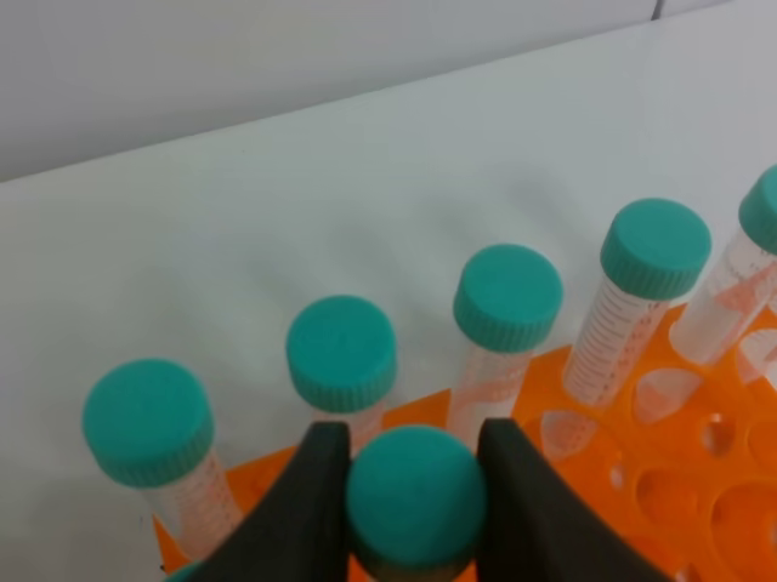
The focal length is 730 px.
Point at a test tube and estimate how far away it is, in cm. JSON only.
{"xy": [414, 491], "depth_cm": 10.4}
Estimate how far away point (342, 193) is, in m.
0.305
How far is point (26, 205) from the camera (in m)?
0.296
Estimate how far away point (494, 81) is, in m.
0.348
